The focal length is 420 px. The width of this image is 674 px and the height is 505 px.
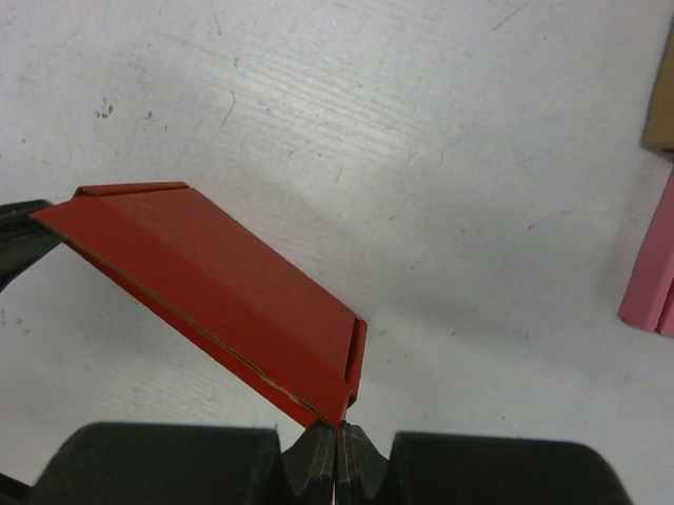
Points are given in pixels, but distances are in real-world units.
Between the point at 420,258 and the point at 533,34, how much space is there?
4.58 inches

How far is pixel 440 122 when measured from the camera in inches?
7.89

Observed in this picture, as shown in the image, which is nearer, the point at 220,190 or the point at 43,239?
the point at 43,239

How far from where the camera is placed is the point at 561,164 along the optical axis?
197 millimetres

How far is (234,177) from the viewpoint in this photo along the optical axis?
0.718 feet

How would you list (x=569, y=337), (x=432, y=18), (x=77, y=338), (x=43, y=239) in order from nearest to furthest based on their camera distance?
(x=43, y=239), (x=432, y=18), (x=569, y=337), (x=77, y=338)

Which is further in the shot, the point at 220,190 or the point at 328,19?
the point at 220,190

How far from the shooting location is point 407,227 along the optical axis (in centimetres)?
21.3

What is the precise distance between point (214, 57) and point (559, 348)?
0.763 ft

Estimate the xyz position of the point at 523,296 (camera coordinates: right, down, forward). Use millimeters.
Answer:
(97, 23, 212)

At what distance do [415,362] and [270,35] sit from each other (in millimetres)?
185

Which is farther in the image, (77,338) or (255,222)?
(77,338)

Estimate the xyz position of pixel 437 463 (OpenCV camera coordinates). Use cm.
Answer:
(0.8, 1.7, 3.3)

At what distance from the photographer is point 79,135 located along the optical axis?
22.5 cm

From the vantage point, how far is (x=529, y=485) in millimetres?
33

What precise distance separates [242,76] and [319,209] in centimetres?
7.7

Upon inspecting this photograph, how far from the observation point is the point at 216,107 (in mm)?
213

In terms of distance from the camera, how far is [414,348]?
22.5 cm

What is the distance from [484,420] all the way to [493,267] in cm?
8.7

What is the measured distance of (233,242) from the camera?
0.632 feet

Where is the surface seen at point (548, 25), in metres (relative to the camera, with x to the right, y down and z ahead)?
(0.097, -0.103, 0.186)

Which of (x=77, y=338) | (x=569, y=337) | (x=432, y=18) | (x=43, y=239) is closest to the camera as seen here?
(x=43, y=239)

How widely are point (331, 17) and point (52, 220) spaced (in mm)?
150
